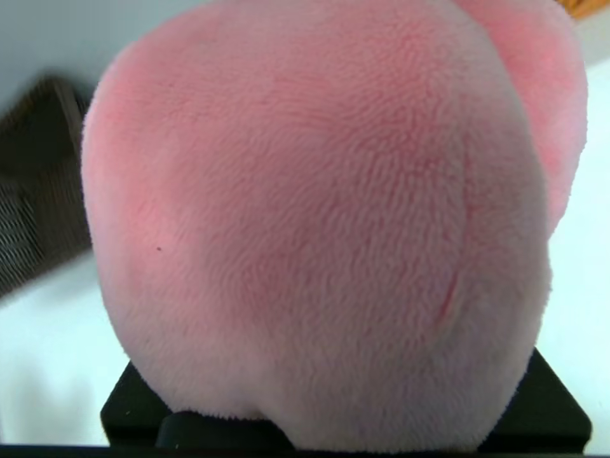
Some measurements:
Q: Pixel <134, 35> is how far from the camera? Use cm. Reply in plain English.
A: Roughly 41.1 cm.
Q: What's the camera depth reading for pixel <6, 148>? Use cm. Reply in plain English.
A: Close to 50.3 cm.
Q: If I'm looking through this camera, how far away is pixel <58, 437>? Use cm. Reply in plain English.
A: Around 59.6 cm.
